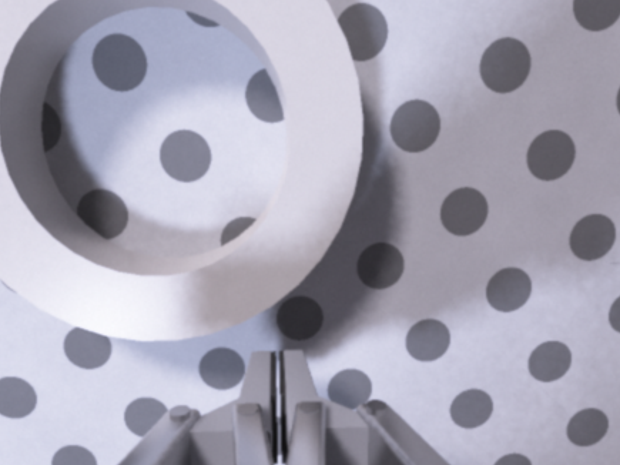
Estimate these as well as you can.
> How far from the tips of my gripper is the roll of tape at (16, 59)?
11.4 centimetres
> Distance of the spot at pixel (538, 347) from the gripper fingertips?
9.7 centimetres
